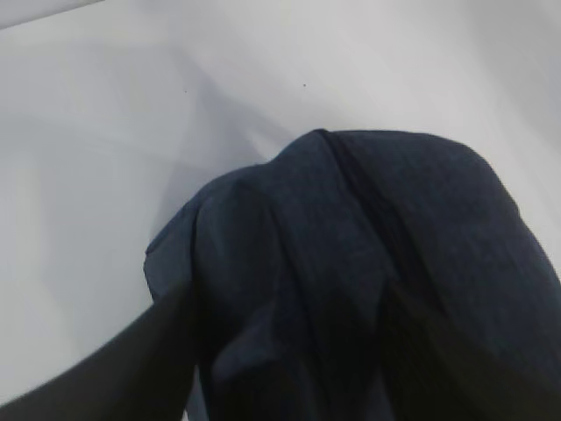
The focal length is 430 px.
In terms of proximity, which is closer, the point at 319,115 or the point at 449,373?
the point at 449,373

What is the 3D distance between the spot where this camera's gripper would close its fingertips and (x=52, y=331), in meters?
0.195

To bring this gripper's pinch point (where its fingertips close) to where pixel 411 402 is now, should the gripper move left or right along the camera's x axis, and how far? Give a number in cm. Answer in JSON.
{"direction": "right", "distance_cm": 2.6}

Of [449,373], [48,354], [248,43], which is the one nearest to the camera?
[449,373]

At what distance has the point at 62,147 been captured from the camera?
0.280 metres

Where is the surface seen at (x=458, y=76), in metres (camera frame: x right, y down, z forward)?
(0.170, -0.114, 0.414)

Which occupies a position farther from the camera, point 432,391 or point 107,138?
point 107,138

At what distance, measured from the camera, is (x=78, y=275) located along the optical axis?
10.42 inches

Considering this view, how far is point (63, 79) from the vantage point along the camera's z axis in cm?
29.1

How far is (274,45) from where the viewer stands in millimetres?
354

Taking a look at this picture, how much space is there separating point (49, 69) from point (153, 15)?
0.086 metres

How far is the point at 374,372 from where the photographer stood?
111mm

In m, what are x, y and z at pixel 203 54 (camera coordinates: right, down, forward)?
(-0.059, -0.108, 0.331)

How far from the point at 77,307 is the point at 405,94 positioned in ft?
1.007

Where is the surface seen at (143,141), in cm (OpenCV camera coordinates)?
(-9.5, -3.8, 29.8)

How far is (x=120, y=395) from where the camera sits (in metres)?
0.067

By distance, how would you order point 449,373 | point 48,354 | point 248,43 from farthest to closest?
point 248,43 > point 48,354 > point 449,373

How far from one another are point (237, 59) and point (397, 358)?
286 mm

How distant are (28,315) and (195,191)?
123mm

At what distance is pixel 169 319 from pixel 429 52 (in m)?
0.391

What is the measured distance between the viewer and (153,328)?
90 millimetres

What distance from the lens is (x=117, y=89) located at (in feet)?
0.990

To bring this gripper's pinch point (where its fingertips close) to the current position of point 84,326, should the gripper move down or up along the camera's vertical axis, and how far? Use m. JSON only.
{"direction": "down", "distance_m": 0.046}

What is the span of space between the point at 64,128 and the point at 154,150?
5.7 centimetres

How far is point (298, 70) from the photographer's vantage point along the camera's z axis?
355 millimetres

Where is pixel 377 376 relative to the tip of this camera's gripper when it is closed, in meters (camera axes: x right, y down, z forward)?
(0.022, 0.014, -0.009)
